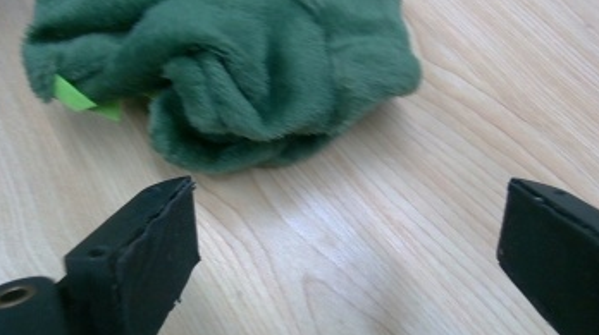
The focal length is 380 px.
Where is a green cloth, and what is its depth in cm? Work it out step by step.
Position in the image: (265, 48)
Edges: (26, 69), (419, 69)
Size in pixels = 419 - 26 = 393 px
Physical size ≈ 14.2 cm
Depth = focal length · physical size / size in pixels = 380 · 14.2 / 393 = 13.7 cm
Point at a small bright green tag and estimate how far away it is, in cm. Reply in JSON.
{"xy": [67, 95], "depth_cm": 13.5}
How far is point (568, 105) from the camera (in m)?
0.189
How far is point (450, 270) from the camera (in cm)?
14.9
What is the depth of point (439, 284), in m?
0.147
